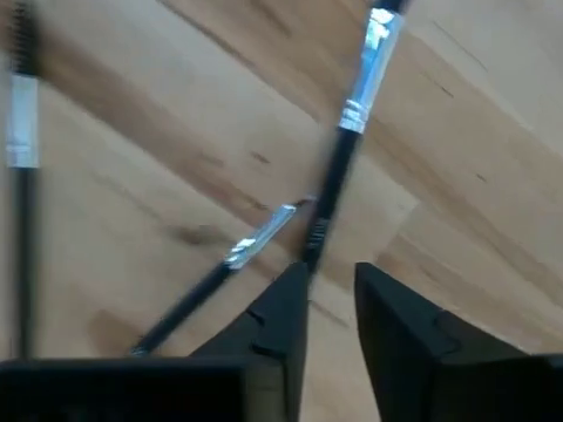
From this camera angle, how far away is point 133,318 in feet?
0.472

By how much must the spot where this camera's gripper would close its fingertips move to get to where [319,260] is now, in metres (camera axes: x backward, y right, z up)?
(-0.034, -0.002, 0.000)

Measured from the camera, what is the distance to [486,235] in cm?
14.3

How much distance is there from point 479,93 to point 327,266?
84mm

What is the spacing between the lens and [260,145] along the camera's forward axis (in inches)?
5.34

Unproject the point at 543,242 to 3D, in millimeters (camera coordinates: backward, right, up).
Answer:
(-144, 103, -12)

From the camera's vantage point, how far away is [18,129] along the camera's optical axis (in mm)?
133

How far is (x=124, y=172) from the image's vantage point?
13.6 cm

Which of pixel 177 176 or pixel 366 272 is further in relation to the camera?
pixel 177 176

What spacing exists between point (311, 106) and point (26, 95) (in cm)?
9.6

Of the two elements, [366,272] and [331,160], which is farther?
[331,160]

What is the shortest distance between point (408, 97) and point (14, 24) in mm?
135

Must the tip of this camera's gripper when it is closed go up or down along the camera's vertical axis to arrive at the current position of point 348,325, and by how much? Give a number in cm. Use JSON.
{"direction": "down", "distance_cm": 2.6}

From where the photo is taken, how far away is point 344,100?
0.134 meters

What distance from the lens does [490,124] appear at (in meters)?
0.137

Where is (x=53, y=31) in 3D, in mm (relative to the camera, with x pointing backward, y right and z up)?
(-129, -75, 59)

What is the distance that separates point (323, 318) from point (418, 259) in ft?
0.141

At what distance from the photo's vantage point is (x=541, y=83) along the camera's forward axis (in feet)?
0.442

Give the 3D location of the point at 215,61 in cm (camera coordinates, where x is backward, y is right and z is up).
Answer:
(-13.1, -2.2, 5.1)

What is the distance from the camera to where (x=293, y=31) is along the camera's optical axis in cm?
13.0

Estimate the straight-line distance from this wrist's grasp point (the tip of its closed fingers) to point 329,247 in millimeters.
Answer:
34

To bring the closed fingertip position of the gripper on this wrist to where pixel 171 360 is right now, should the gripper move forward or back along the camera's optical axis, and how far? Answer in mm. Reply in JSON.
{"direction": "back", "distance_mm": 72}

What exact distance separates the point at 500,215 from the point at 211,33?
12.5 centimetres

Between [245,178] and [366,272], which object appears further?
[245,178]

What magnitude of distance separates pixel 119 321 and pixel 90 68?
0.090 metres
